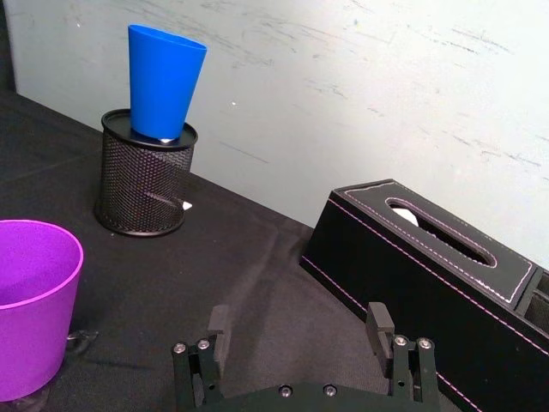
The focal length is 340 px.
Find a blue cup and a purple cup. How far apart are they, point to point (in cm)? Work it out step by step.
Blue cup: at (166, 60), depth: about 25.7 cm
Purple cup: at (40, 255), depth: about 18.8 cm
Difference in the image plane: about 14.8 cm
Depth difference = 25.7 - 18.8 = 6.9 cm
Distance = sqrt(difference in the image plane^2 + depth difference^2) = sqrt(14.8^2 + 6.9^2) = 16.3 cm
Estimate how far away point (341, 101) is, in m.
0.622
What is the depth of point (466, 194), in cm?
60.9
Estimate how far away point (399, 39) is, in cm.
55.3
